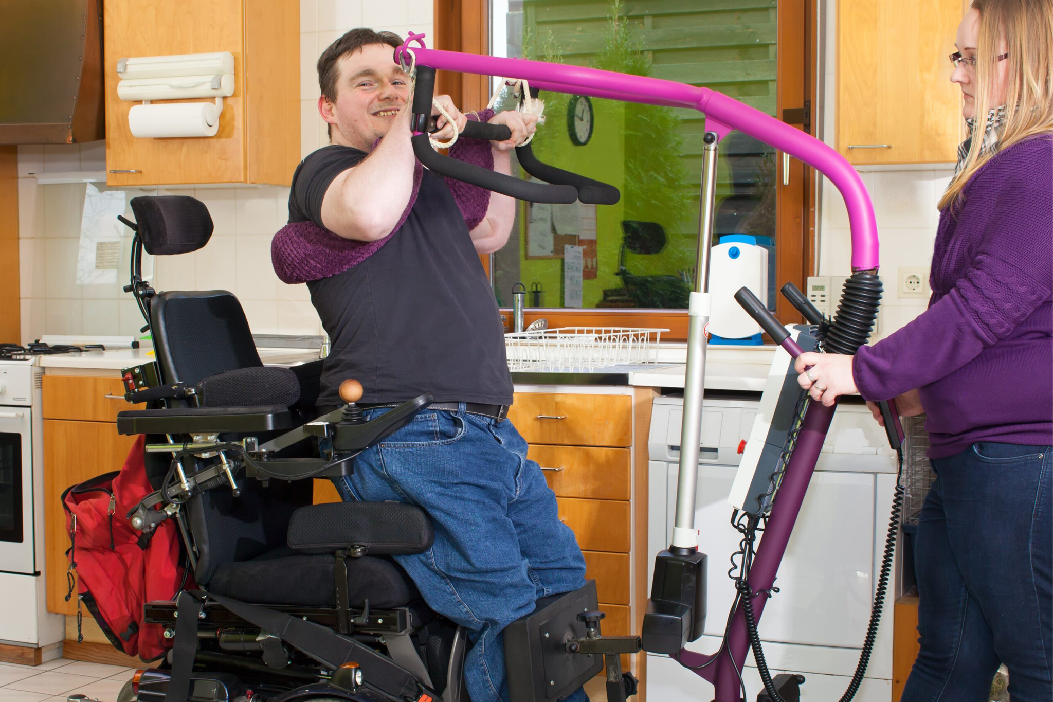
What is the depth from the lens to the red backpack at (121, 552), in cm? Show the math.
Edge pixels: (141, 435), (151, 660)
Physical size across the view ~ 38.7 cm
Size in pixels = sqrt((151 - 141)**2 + (660 - 435)**2) = 225 px
Focal length ~ 920 px
Distance from the camera = focal length * physical size / size in pixels = 920 * 38.7 / 225 = 158.2 cm
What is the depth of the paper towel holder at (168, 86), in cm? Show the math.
Edge pixels: (117, 91), (234, 91)
Physical size across the view ~ 36.2 cm
Size in pixels = 234 - 117 = 117 px
Distance from the camera = focal length * physical size / size in pixels = 920 * 36.2 / 117 = 284.6 cm
